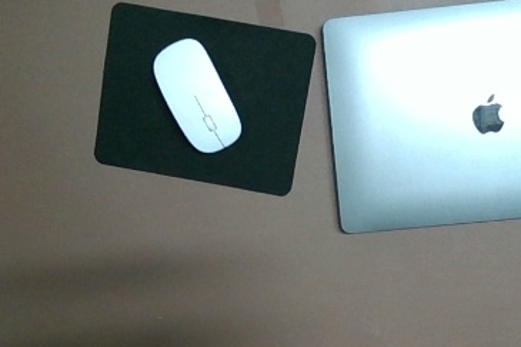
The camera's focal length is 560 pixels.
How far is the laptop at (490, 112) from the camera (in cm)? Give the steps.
Physical span ≈ 20.7 cm
Opposite edges: (480, 5), (501, 218)
Apparent span = √((501 - 480)² + (218 - 5)²) = 214 px
Distance from the camera = focal length · physical span / apparent span = 560 · 20.7 / 214 = 54.2 cm
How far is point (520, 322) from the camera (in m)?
0.575
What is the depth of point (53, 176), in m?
0.572
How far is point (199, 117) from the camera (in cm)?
53.5
